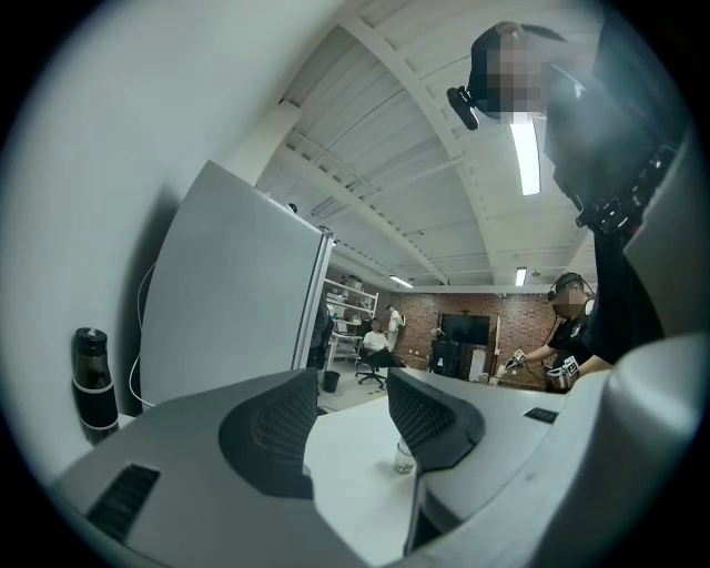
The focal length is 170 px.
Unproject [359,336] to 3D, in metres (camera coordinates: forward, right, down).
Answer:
(3.938, 0.118, 1.253)

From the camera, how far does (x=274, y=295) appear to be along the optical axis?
0.547 meters

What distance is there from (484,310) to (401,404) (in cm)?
542.2

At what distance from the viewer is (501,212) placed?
1.901m

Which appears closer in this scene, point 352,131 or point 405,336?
point 352,131

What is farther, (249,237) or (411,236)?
(411,236)

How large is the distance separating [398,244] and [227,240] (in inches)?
128.53

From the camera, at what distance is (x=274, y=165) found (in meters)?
2.010

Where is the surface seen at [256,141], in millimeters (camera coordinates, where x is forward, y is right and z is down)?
(945, -751, -1099)

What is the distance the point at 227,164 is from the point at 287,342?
1.212m

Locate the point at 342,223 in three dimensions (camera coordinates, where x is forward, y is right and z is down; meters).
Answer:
(3.361, -0.266, -1.269)

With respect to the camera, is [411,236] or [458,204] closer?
[458,204]

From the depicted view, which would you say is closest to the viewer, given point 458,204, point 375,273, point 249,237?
point 249,237

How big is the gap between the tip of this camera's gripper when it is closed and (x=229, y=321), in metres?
0.504

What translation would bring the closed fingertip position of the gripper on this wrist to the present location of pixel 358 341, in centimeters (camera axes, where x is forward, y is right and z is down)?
(403.7, 8.8, 138.3)

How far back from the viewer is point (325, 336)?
4.879 feet

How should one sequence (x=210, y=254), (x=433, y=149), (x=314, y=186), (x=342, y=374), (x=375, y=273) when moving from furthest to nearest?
(x=375, y=273) → (x=342, y=374) → (x=314, y=186) → (x=433, y=149) → (x=210, y=254)

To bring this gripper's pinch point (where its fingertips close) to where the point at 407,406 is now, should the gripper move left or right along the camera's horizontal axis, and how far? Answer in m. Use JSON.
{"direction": "right", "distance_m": 0.020}

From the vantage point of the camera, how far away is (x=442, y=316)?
169.34 inches

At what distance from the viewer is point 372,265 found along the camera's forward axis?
4983 millimetres

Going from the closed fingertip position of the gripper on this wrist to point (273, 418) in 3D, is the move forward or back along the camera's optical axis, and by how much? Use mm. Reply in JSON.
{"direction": "back", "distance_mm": 53}

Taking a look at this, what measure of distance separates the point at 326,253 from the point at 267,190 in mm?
2840

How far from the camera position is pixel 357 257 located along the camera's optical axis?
4.673m

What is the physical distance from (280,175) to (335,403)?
11.262 feet

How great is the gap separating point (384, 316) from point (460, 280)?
8.734ft

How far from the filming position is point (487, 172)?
1.424m

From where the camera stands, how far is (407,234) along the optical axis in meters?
3.244
